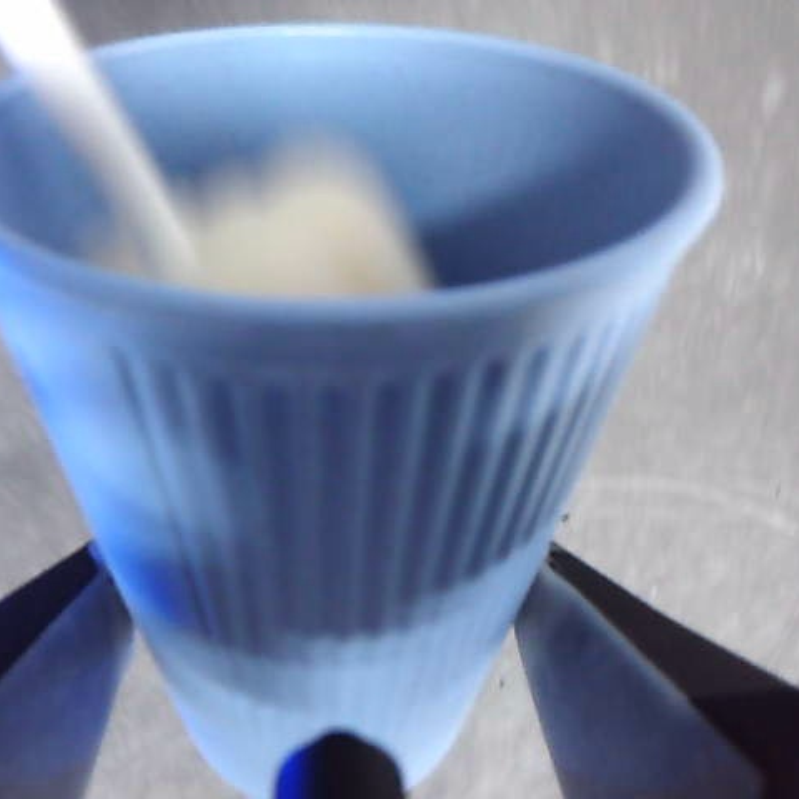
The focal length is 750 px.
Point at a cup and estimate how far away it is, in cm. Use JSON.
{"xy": [333, 433], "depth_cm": 6.5}
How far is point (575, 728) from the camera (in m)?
0.103
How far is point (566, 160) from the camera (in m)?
0.098
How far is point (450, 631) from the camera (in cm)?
9.0
